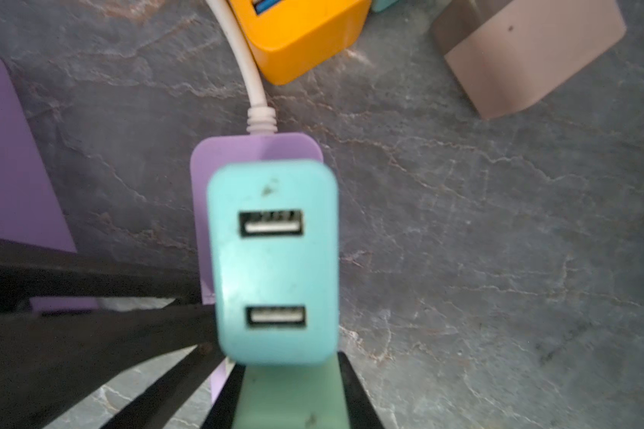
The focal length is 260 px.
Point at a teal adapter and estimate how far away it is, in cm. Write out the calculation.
Position in the image: (272, 201)
Edges: (212, 263), (338, 261)
Span in pixels = √((338 − 212)² + (263 − 261)²) = 126 px
Real span ≈ 2.5 cm
Depth = focal length × real span / span in pixels = 260 × 2.5 / 126 = 5.2 cm
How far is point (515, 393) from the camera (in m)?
0.134
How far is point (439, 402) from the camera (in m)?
0.137
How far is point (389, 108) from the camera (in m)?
0.116
